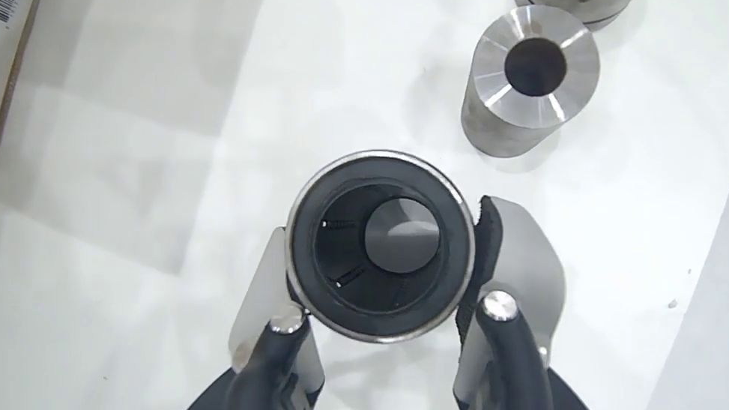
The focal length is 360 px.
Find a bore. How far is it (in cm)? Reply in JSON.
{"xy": [529, 80], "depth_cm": 11.5}
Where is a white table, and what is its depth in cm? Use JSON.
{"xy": [161, 163], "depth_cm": 17.6}
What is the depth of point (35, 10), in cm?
18.4
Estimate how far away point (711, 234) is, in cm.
14.4
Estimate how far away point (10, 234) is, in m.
0.187
